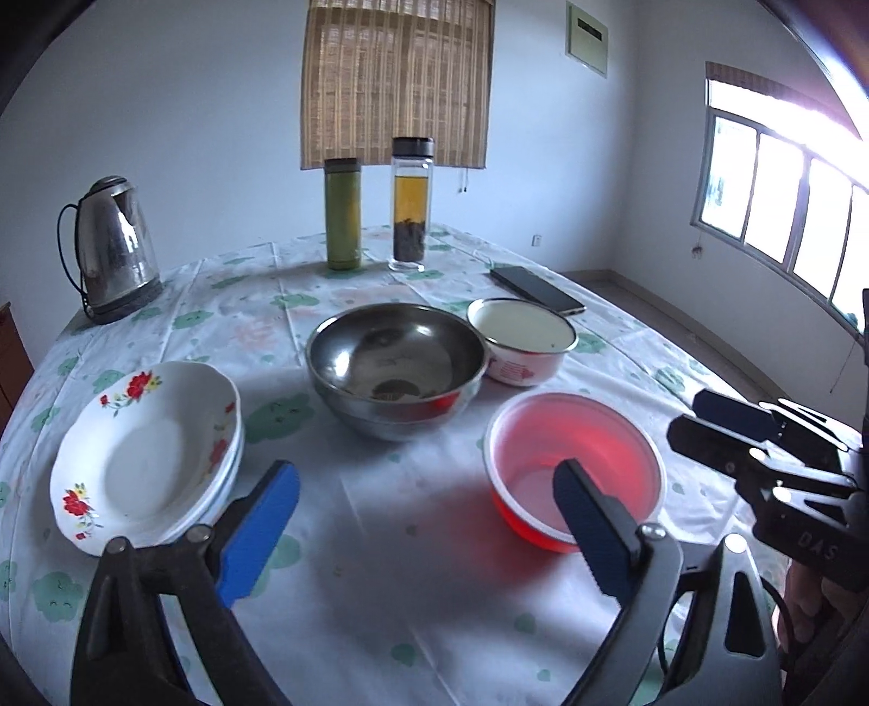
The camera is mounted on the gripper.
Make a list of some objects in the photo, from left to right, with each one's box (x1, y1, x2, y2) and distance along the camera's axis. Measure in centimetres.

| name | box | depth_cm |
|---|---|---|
| tablecloth | [0, 226, 752, 706] | 15.7 |
| stainless steel bowl | [306, 303, 488, 440] | 26.7 |
| glass tea bottle | [324, 157, 361, 270] | 43.4 |
| glass tea bottle | [389, 137, 434, 272] | 42.0 |
| white enamel bowl | [467, 298, 578, 387] | 34.0 |
| red plastic bowl | [484, 392, 665, 553] | 21.3 |
| black smartphone | [490, 266, 586, 316] | 48.9 |

